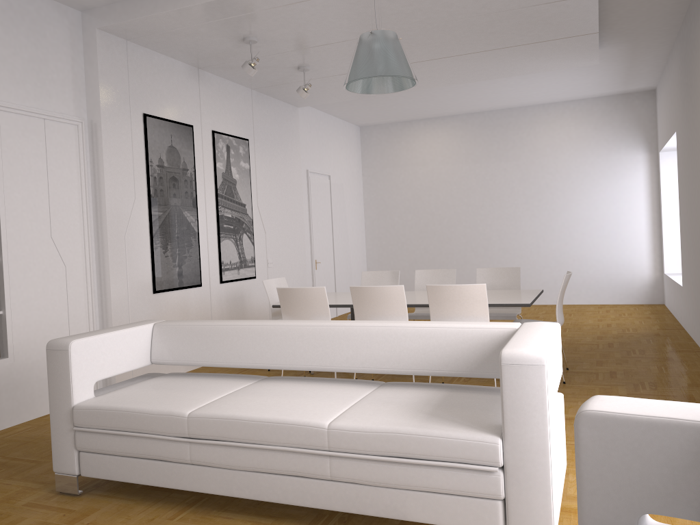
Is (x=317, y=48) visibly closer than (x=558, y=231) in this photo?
Yes

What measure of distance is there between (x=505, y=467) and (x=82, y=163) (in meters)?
4.57

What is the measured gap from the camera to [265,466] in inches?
111

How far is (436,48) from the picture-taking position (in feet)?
21.3

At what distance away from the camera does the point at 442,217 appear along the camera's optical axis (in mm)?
11284

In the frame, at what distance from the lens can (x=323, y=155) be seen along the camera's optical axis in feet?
33.5

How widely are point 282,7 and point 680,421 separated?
467cm

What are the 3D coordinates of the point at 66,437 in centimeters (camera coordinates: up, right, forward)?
(-94, -153, 329)

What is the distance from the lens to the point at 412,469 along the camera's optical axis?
254 cm

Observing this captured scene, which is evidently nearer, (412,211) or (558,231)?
(558,231)

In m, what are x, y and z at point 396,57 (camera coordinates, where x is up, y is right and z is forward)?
(1.21, 0.27, 3.55)

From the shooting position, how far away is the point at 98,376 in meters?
3.43

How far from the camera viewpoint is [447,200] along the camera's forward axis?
36.8 ft

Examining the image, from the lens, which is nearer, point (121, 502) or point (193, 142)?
point (121, 502)

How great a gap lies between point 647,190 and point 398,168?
432cm

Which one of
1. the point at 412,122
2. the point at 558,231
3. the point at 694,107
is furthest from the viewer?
the point at 412,122

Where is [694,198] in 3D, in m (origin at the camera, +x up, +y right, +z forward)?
(0.66, 3.59, 6.31)

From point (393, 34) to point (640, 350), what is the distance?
4538 mm

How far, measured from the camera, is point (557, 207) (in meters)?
10.5

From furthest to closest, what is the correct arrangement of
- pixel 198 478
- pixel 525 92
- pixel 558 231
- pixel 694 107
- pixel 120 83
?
pixel 558 231, pixel 525 92, pixel 694 107, pixel 120 83, pixel 198 478

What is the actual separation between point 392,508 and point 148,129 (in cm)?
467

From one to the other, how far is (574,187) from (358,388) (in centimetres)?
832

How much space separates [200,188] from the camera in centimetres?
676
